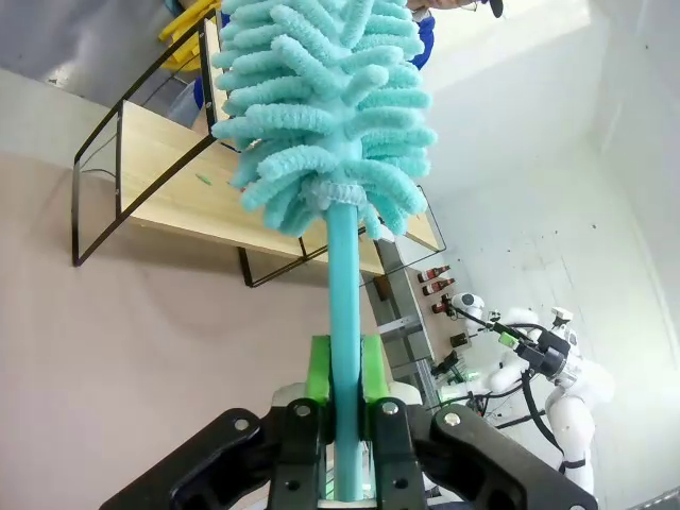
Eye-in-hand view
> Distance of the teal duster @ (328, 106) from the lens? Answer in cm.
11.0 cm
> The point at (228, 371) is how far from the camera? Answer in cm.
68.6 cm
> How long would a straight line from the teal duster @ (328, 106) to the point at (302, 27) be? Answer in cm.
2.7 cm
> Please determine whether the point at (302, 27) is closer to the camera than the point at (94, 493). (yes/no)
Yes
> Please tell me the depth of the point at (635, 233) as seen from the camera. Answer in cm.
277.1 cm
> Distance from camera to the point at (610, 29) minus distance to the point at (366, 168): what is it? Answer in cm.
155.3 cm
> What distance is there between the point at (228, 371) and the point at (610, 29)? Answer in cm.
270.3 cm
